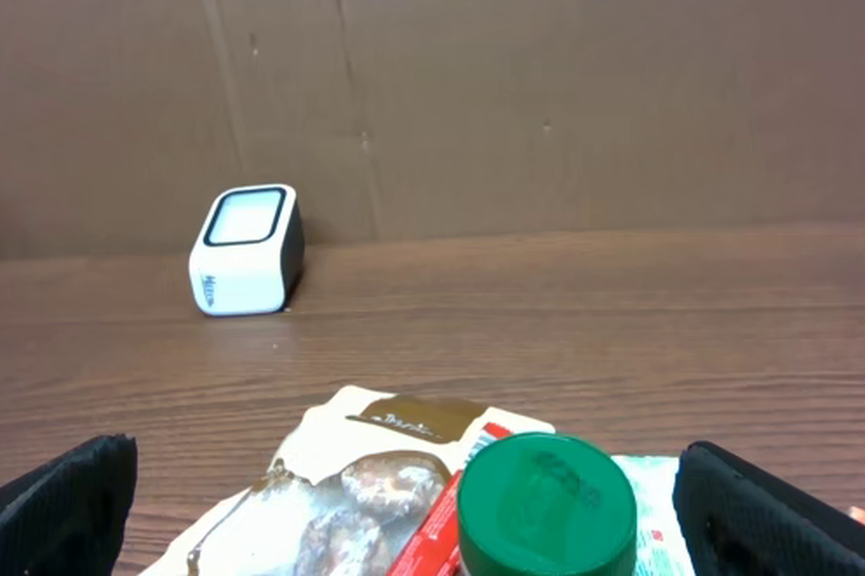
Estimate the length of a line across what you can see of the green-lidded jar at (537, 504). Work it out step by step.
Physical size: about 6.2 cm
Endpoints: (458, 504), (634, 504)
Size in the image = 634 - 458 = 176 px
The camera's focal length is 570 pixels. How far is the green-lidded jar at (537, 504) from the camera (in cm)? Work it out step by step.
Depth = focal length * physical size / size in the image = 570 * 6.2 / 176 = 20.1 cm
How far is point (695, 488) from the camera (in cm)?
8.9
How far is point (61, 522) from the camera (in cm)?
7.7
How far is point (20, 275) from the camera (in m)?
0.706
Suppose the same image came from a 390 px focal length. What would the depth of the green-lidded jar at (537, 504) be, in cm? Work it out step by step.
Depth = focal length * physical size / size in the image = 390 * 6.2 / 176 = 13.7 cm
